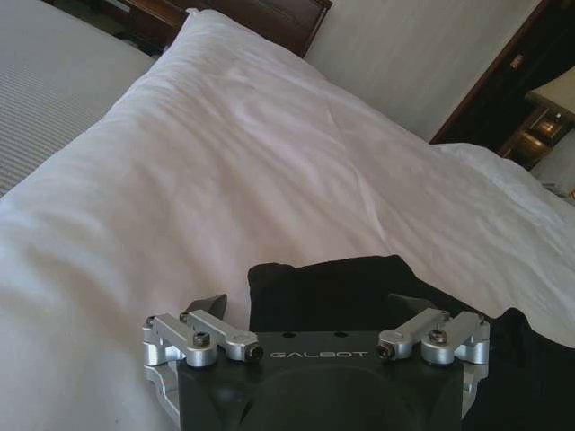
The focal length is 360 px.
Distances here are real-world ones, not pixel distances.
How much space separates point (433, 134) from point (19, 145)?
11.574 ft

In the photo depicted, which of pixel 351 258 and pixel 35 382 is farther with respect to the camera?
pixel 351 258

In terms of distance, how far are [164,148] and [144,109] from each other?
0.289ft

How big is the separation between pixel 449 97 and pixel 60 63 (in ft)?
10.80

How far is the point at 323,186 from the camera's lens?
1.393 feet

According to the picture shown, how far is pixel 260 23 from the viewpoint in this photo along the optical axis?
2.37 meters

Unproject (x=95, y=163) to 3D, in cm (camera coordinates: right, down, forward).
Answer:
(-14.0, -4.1, 25.4)

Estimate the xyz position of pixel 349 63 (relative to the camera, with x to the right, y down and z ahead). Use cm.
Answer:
(51.5, -134.9, 302.3)

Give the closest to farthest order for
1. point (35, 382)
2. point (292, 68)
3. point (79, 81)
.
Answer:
1. point (35, 382)
2. point (79, 81)
3. point (292, 68)

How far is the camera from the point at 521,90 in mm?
3015

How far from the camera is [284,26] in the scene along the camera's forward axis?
7.860ft

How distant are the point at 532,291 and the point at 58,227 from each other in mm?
582

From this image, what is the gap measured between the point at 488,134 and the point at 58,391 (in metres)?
3.71

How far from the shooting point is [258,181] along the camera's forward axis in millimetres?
359

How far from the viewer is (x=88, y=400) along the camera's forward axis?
0.14 metres

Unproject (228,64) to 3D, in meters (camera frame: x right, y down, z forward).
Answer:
(-0.120, -0.306, 0.690)

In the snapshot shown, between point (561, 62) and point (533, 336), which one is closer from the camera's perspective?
point (533, 336)

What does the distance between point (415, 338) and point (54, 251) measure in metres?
0.18

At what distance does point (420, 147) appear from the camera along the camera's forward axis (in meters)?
1.05

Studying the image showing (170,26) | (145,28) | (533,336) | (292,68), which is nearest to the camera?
(533,336)

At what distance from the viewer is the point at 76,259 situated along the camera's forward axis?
0.595 ft

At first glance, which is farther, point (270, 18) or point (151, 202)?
point (270, 18)

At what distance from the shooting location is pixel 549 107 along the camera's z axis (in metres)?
2.01
